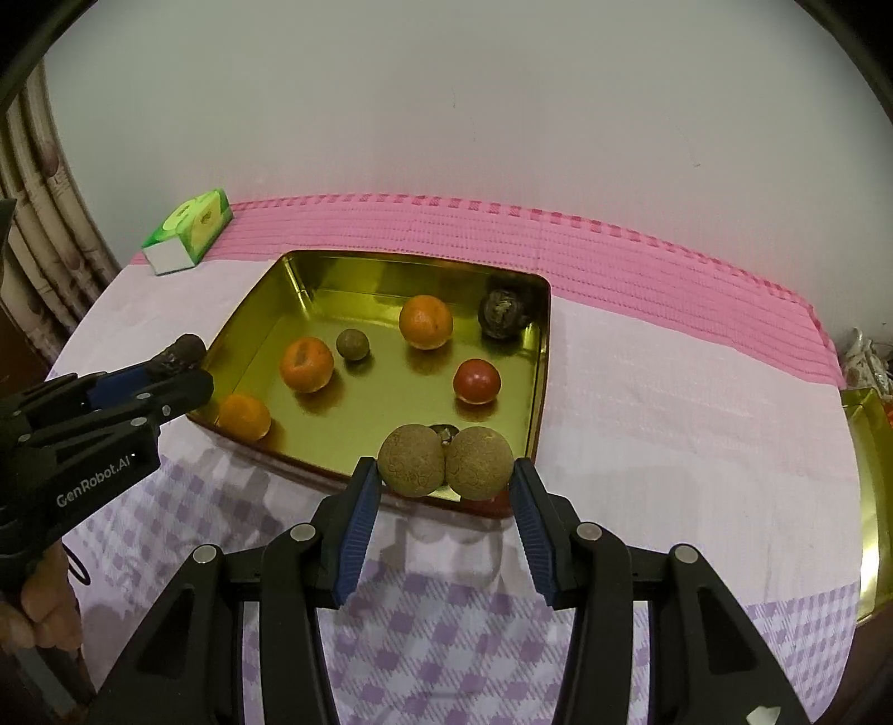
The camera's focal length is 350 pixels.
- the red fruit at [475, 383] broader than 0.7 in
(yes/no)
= Yes.
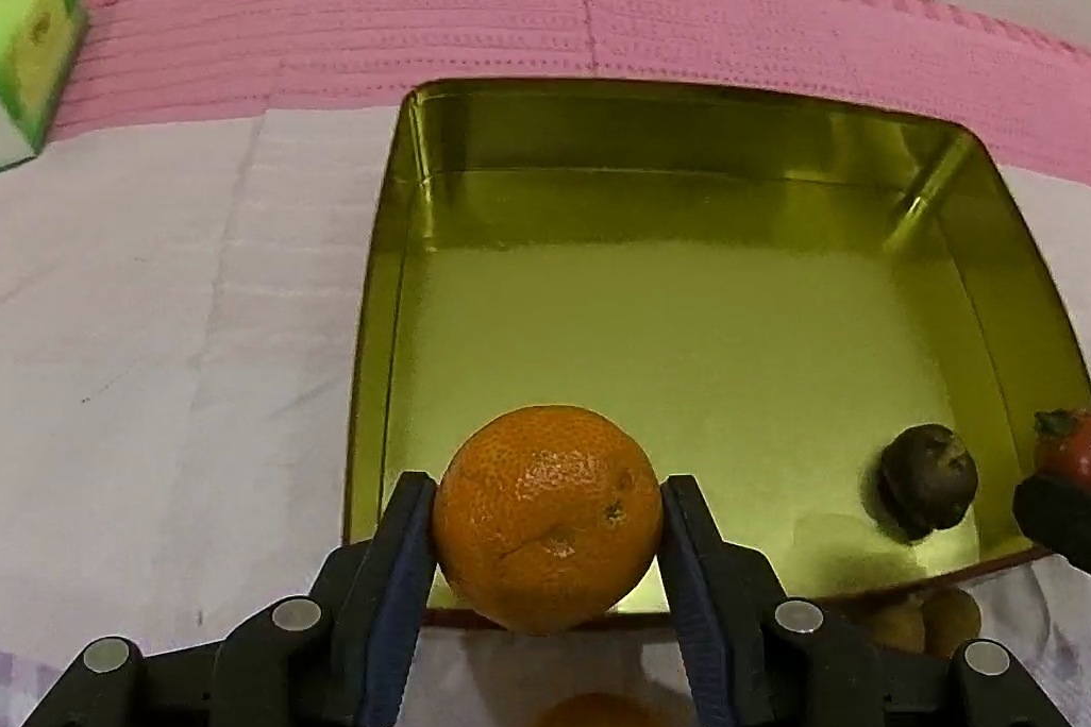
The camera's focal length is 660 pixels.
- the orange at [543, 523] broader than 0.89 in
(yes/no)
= Yes.
